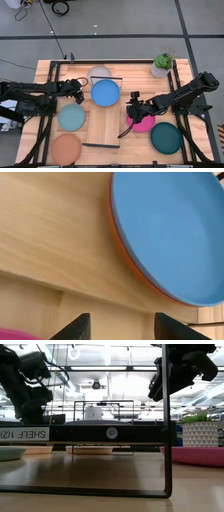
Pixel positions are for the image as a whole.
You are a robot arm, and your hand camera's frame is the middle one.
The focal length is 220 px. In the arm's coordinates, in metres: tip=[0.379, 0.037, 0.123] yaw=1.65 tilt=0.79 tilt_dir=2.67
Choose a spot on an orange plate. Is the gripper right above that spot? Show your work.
Orange plate: pixel (127, 256)
Where the gripper would land: (66, 332)
Gap right in the picture ≈ 0.047 m
Gap up in the picture ≈ 0.071 m
Picture right, in the arm's axes = (cos(yaw), sin(yaw)) = (cos(1.65), sin(1.65)) = (-0.079, 0.997)
Picture up, in the arm's axes = (-sin(yaw), cos(yaw)) = (-0.997, -0.079)
Move = gap right × picture right + gap up × picture up = 0.047 × (-0.079, 0.997) + 0.071 × (-0.997, -0.079) = (-0.074, 0.041) m
Target = tip + move = (0.379, 0.037) + (-0.074, 0.041) = (0.305, 0.078) m
Length of the move = √((-0.074)² + 0.041²) = 0.085 m
Lined up (within 0.02 m)? 0.085 ≥ 0.02, so no
